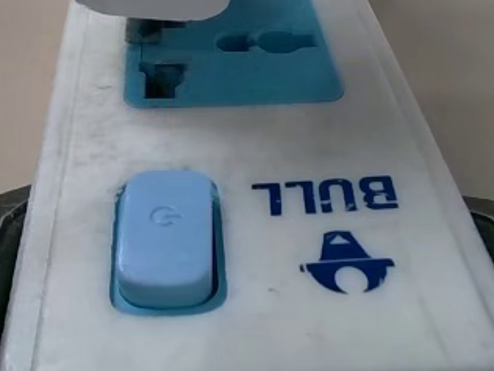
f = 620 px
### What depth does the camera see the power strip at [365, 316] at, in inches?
2.5

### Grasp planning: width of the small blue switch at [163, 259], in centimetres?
1.1

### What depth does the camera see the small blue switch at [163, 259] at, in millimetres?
66

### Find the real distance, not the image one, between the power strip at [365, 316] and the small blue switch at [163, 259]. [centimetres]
2.2

